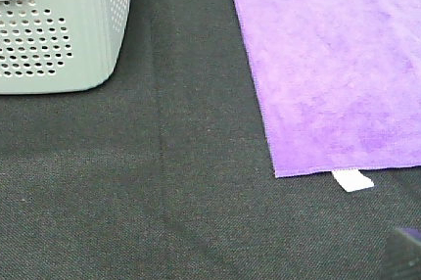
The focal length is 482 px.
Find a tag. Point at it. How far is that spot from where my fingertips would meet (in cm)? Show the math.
Where the fingertips would meet: at (188, 264), depth ≈ 12.1 cm
Tag: at (352, 181), depth ≈ 43.1 cm
Ahead = object depth - fingertip depth = 43.1 - 12.1 = 31.0 cm
Right of the fingertips ≈ 14.6 cm
Down from the fingertips ≈ 0.7 cm
Total distance = √(ahead² + right² + down²) = √(31.0² + 14.6² + 0.7²) = 34.3 cm
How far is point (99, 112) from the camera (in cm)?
47.8
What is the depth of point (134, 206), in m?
0.409
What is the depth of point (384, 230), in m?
0.397
